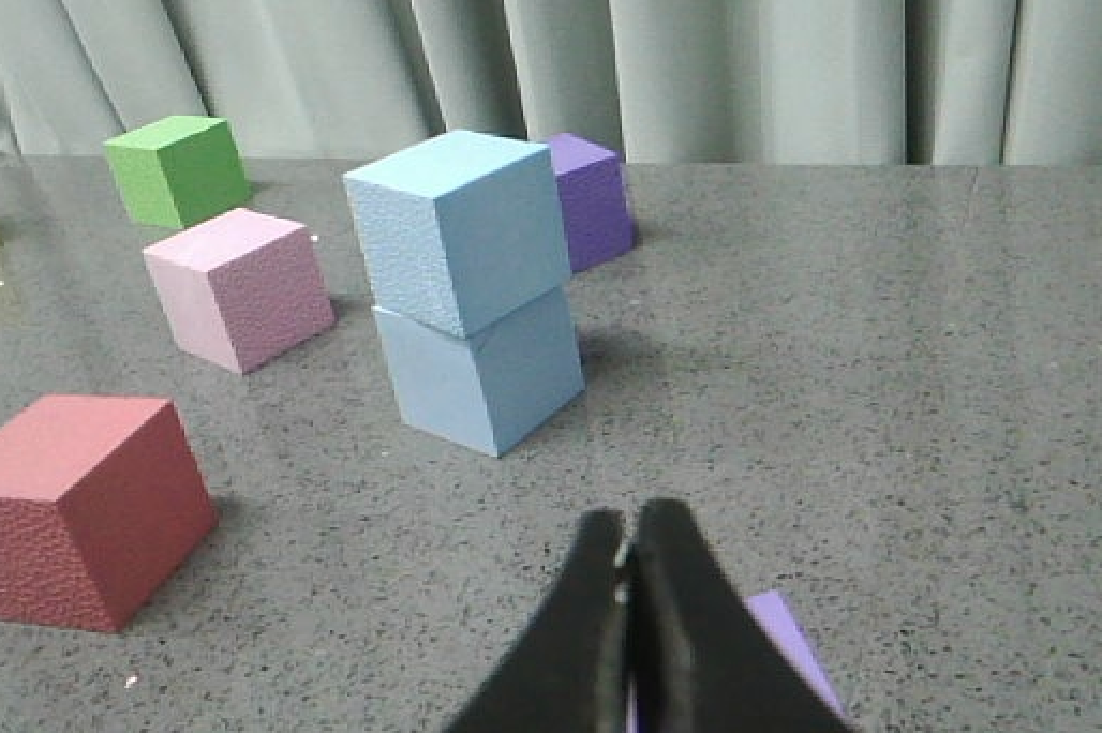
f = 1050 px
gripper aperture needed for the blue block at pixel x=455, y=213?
Best guess: 8.2 cm.
